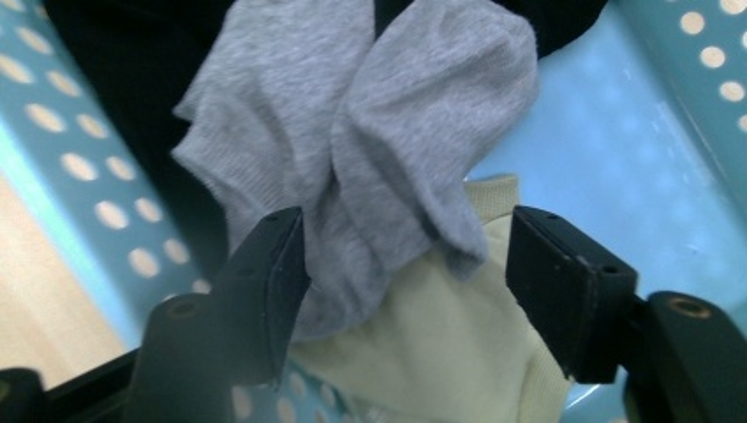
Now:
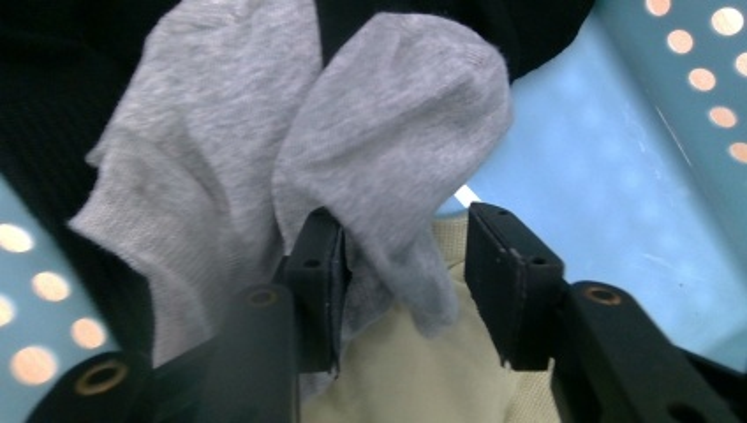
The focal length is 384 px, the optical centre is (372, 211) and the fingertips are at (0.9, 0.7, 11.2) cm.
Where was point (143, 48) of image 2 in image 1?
[224, 20]
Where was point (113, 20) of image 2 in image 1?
[194, 0]
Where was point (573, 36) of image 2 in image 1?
[594, 18]
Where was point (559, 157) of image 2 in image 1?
[580, 131]
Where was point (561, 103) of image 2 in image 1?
[582, 81]
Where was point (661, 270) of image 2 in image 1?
[675, 240]
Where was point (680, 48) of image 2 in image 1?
[692, 29]
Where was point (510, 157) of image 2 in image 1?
[533, 129]
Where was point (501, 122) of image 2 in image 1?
[529, 88]
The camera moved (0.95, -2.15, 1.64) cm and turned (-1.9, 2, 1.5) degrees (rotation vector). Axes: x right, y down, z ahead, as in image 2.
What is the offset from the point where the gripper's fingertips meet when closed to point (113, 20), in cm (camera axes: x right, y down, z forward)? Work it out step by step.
Same point in image 1: (194, 0)
Lens distortion: small
Corrected for the turn = (194, 0) rotated by (1.9, -2, -1.5) degrees = (168, -16)
Parallax in x = 168 - 113 = 55 px
Pixels from centre = 168 - 372 = -204 px
Depth = (focal length · move right - pixels from centre · move ahead) / parallax = (384 · 0.95 - (-204) · 1.64) / 55 = (364.8 - (-334.56)) / 55 = 699.36 / 55 = 12.7 cm
Right of the camera ≈ -8.7 cm
Down from the camera ≈ -6.4 cm
Offset = (right, down, depth) - fingertips = (-8.7, -6.4, 12.7) - (0.9, 0.7, 11.2) = (-9.6, -7.1, 1.5) cm
If I closed now, would that point be between the fingertips? no
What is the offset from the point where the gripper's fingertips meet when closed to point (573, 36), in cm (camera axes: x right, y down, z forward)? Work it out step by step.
Same point in image 1: (594, 18)
Lens distortion: small
Corrected for the turn = (594, 18) rotated by (1.9, -2, -1.5) degrees = (575, 0)
Parallax in y = 0 - 36 = -36 px
Pixels from centre = 0 - 211 = -211 px
Depth = (focal length · move down - pixels from centre · move ahead) / parallax = (384 · (-2.15) - (-211) · 1.64) / (-36) = (-825.6 - (-346.04)) / (-36) = -479.56 / (-36) = 13.3 cm
Right of the camera = (x - centre x) · depth / focal length = (573 - 372) · 13.3 / 384 = 7.0 cm
Down from the camera = (y - centre y) · depth / focal length = (36 - 211) · 13.3 / 384 = -6.1 cm
Offset = (right, down, depth) - fingertips = (7.0, -6.1, 13.3) - (0.9, 0.7, 11.2) = (6.1, -6.8, 2.1) cm
If I closed now, would that point be between the fingertips? no
